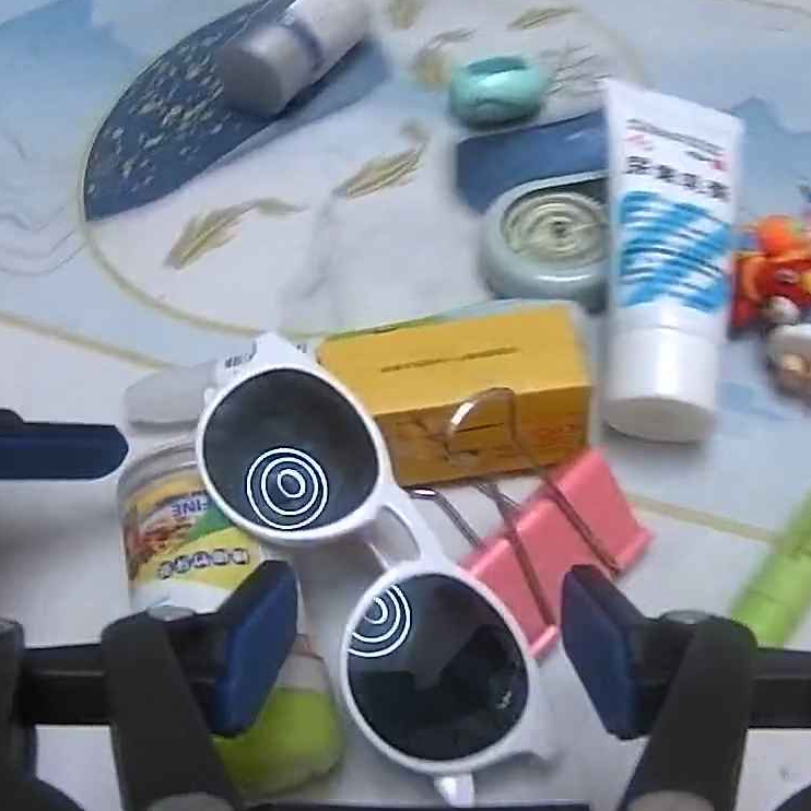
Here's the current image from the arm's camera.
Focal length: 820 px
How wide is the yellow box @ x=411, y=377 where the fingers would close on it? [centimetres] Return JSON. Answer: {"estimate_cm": 5.6}
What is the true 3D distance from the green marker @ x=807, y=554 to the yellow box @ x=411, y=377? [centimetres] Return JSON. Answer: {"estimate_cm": 11.3}
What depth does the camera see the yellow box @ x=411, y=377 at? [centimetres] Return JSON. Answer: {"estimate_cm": 21.0}
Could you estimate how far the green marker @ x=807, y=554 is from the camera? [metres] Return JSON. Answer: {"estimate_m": 0.191}
